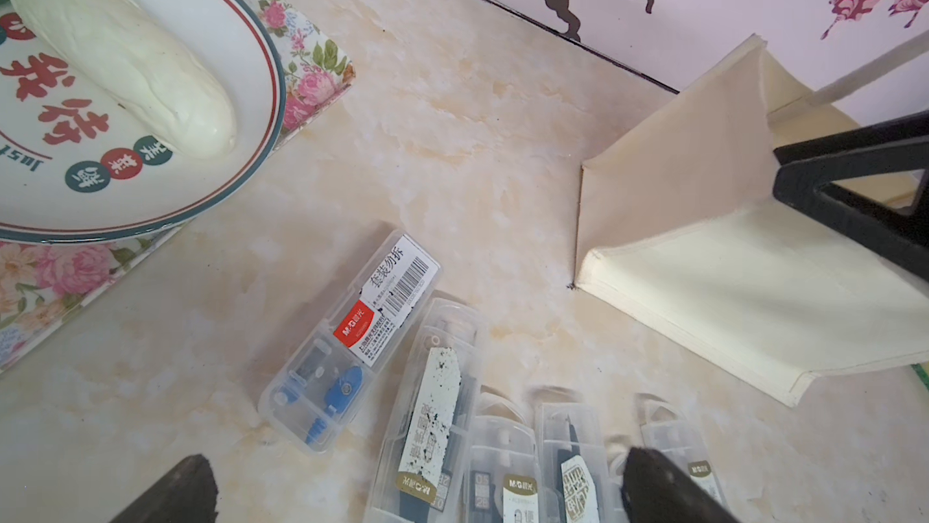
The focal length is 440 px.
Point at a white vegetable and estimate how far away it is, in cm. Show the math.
Location: (75, 7)
Edge pixels: (98, 84), (155, 21)
Apparent size = √((155 - 98)² + (84 - 21)²) = 85 px
Real size ≈ 4.0 cm
Depth = focal length × real size / apparent size = 440 × 4.0 / 85 = 20.7 cm
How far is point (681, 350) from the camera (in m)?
0.352
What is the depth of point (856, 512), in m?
0.354
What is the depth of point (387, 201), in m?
0.299
